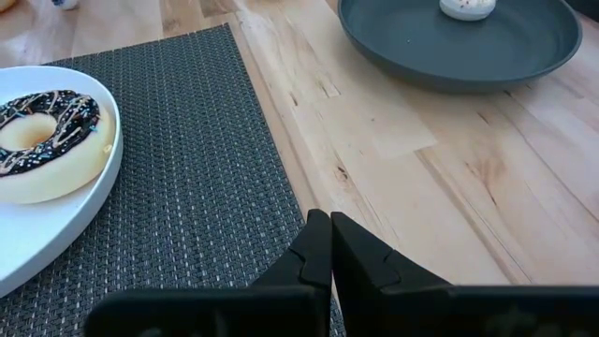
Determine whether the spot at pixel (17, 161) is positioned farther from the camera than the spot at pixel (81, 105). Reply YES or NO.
NO

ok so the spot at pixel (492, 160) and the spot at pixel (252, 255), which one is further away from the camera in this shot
The spot at pixel (492, 160)

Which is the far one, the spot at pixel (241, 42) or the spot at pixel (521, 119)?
The spot at pixel (241, 42)

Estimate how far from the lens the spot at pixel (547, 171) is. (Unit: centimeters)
About 19.5 cm

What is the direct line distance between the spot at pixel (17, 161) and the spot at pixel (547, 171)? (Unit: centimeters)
About 31.8 cm

